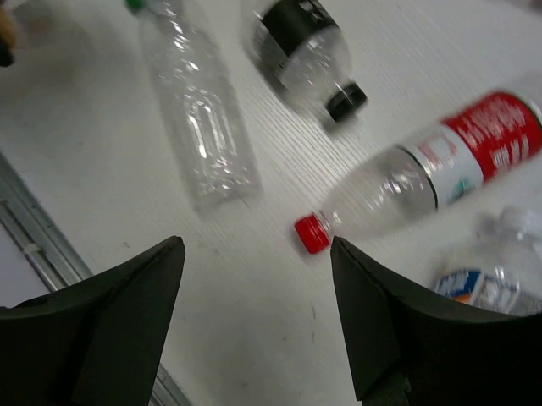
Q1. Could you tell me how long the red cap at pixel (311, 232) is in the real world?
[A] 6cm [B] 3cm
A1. B

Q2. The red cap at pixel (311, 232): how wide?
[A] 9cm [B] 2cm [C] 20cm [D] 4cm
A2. B

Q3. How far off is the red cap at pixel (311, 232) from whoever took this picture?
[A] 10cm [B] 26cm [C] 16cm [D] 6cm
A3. B

